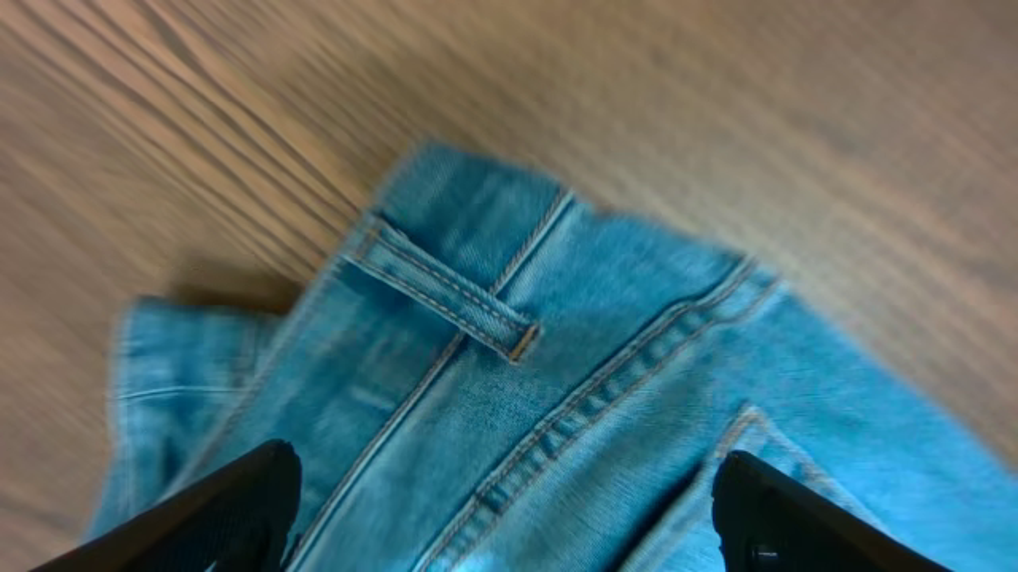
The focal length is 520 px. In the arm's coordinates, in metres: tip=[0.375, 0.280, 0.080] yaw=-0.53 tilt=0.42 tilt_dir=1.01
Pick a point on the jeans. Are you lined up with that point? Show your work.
Jeans: at (525, 363)
Where the gripper would land: (504, 376)
Error right in the image: about 0.008 m
Error up in the image: about 0.005 m
Image right, in the arm's axes = (cos(yaw), sin(yaw)) = (cos(-0.53), sin(-0.53)) = (0.863, -0.506)
Image up, in the arm's axes = (-sin(yaw), cos(yaw)) = (0.506, 0.863)
Move = error right * image right + error up * image up = 0.008 * (0.863, -0.506) + 0.005 * (0.506, 0.863) = (0.009, 0.000) m
Target = tip + move = (0.375, 0.280) + (0.009, 0.000) = (0.384, 0.280) m
Distance to move = sqrt(0.009^2 + 0.000^2) = 0.009 m
Lined up (within 0.02 m)? 0.009 < 0.02, so yes
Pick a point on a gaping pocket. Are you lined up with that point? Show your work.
Gaping pocket: at (679, 542)
Where the gripper would land: (504, 376)
Error right in the image: about 0.062 m
Error up in the image: about -0.059 m
Image right, in the arm's axes = (cos(yaw), sin(yaw)) = (cos(-0.53), sin(-0.53)) = (0.863, -0.506)
Image up, in the arm's axes = (-sin(yaw), cos(yaw)) = (0.506, 0.863)
Move = error right * image right + error up * image up = 0.062 * (0.863, -0.506) + (-0.059) * (0.506, 0.863) = (0.024, -0.082) m
Target = tip + move = (0.375, 0.280) + (0.024, -0.082) = (0.399, 0.198) m
Distance to move = sqrt(0.024^2 + (-0.082)^2) = 0.085 m
Lined up (within 0.02 m)? 0.085 >= 0.02, so no
